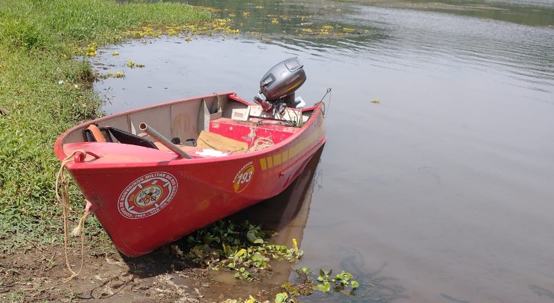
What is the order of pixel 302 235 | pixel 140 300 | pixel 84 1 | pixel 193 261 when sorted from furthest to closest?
pixel 84 1
pixel 302 235
pixel 193 261
pixel 140 300

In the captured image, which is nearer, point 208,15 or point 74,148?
point 74,148

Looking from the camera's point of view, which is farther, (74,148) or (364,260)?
(364,260)

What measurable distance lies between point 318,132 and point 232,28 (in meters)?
13.2

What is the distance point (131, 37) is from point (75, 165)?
13.6 m

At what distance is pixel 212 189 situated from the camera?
4344 millimetres

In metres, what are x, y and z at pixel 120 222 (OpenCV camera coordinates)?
(-1.24, 0.56, 3.81)

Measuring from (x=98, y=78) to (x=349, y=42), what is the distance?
9.92 meters

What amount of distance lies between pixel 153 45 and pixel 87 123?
447 inches

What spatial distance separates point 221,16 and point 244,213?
60.0 ft

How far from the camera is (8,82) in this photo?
24.8 ft

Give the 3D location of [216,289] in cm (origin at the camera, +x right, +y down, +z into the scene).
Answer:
(-51, 116, 402)

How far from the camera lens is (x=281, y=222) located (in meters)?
5.64

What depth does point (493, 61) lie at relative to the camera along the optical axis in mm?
15320

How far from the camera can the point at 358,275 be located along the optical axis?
476 cm

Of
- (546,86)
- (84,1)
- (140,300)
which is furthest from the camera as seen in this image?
(84,1)

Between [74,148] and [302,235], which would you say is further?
[302,235]

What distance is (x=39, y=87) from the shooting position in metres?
7.72

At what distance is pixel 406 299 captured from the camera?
4488 millimetres

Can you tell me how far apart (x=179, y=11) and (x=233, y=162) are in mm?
17480

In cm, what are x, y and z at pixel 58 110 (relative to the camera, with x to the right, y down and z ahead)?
(-316, -59, 695)

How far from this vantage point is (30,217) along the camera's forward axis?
4273mm

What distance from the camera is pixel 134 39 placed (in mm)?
15852
